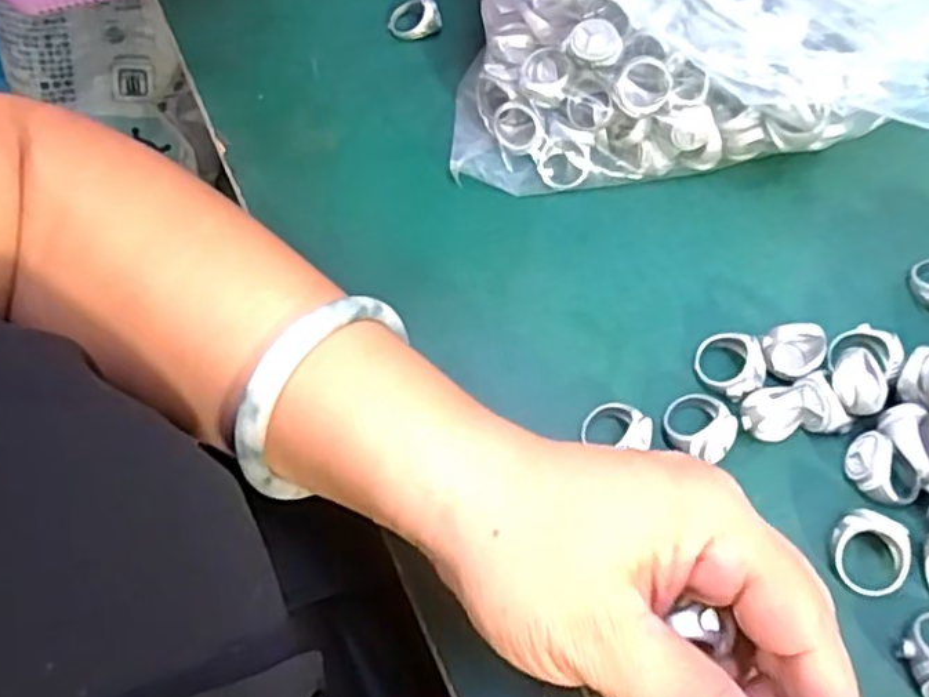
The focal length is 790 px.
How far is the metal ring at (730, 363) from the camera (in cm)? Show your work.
Edges: (693, 368), (767, 368)
Actual span ≈ 2.9 cm
Span in the image = 767 - 693 = 74 px
Distance = focal length × actual span / span in the image = 790 × 2.9 / 74 = 31.0 cm
